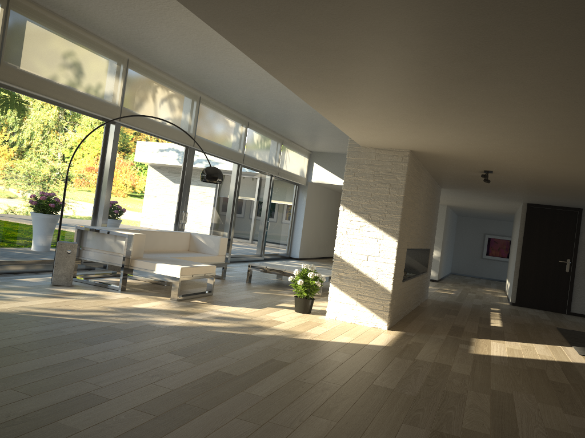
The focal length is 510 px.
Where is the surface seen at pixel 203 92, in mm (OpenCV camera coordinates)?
(-1539, -2079, 8775)

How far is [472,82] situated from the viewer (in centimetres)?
295

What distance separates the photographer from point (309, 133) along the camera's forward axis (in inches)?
449

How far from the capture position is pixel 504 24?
7.00 feet

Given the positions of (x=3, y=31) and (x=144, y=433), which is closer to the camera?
(x=144, y=433)

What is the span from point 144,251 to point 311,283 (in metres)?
2.42

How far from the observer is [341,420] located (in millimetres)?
2696

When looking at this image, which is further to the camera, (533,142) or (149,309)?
(149,309)

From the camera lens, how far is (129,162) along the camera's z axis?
291 inches

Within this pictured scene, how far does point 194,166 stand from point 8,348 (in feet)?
19.9

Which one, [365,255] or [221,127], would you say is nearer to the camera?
[365,255]

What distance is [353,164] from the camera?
5.66m

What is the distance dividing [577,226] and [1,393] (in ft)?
31.0

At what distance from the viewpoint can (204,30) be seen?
5.76 metres

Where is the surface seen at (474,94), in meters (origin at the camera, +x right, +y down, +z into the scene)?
(1.14, -0.74, 3.18)

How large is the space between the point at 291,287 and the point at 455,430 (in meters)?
5.24

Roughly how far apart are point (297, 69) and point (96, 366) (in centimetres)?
218

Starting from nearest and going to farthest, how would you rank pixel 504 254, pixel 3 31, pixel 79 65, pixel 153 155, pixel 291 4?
pixel 291 4 → pixel 3 31 → pixel 79 65 → pixel 153 155 → pixel 504 254

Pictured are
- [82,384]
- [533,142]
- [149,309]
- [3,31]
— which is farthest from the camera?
[3,31]

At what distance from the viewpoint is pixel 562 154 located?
464cm

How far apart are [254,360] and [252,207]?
8020mm

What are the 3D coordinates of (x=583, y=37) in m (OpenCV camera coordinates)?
(1.24, -0.75, 2.16)

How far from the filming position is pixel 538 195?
318 inches
